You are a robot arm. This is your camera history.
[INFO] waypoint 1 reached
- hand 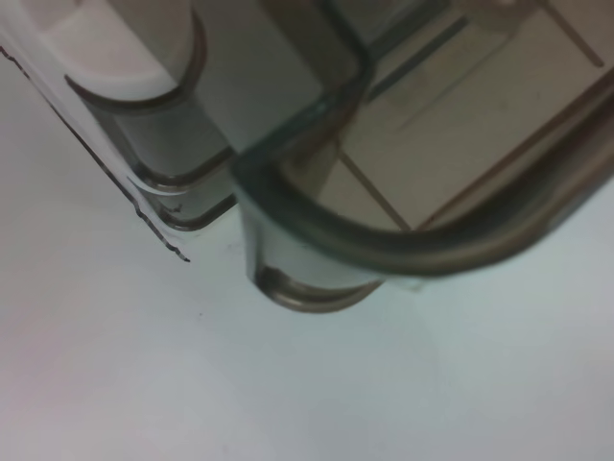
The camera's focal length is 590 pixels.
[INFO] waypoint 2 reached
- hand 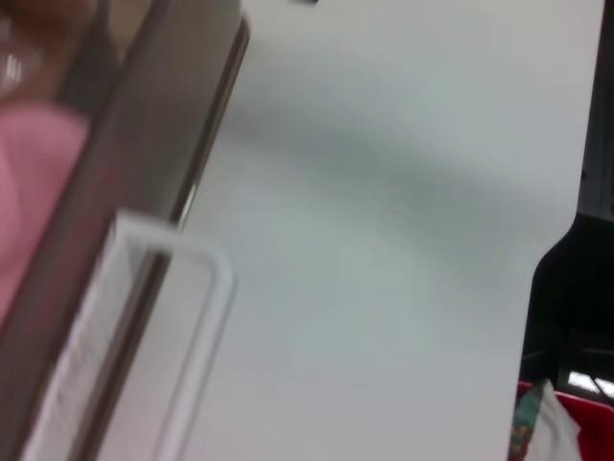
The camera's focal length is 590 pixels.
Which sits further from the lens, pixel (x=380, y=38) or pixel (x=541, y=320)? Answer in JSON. {"value": "pixel (x=541, y=320)"}
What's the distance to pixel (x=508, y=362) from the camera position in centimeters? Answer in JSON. {"value_cm": 40.5}
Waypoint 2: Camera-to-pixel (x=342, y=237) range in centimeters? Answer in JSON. {"value_cm": 41.3}
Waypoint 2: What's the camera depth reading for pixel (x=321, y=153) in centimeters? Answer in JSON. {"value_cm": 42.6}
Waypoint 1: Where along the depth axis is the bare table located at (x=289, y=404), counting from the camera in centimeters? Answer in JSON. {"value_cm": 29.3}
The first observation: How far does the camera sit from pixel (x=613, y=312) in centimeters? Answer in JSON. {"value_cm": 30.6}
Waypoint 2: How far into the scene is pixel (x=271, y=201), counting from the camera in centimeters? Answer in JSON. {"value_cm": 41.5}
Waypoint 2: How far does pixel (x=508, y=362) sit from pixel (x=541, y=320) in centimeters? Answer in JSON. {"value_cm": 68.7}
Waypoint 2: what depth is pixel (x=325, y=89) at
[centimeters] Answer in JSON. {"value_cm": 43.6}
